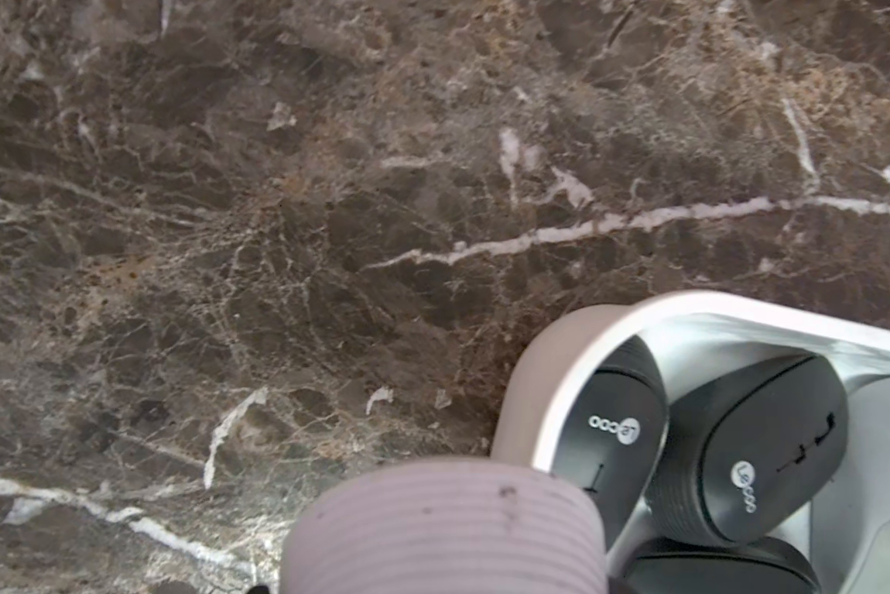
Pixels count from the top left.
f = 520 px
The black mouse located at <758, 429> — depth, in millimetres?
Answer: 197 millimetres.
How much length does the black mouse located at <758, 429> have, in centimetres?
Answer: 9.1 centimetres.
